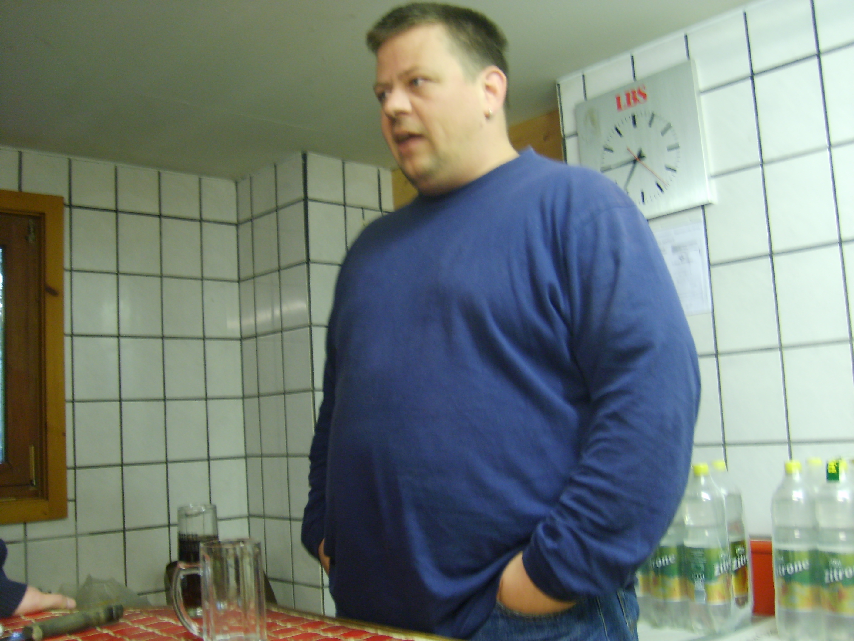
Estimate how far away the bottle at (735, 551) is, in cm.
180.0
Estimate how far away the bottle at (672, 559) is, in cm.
180.2
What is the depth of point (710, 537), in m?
1.70
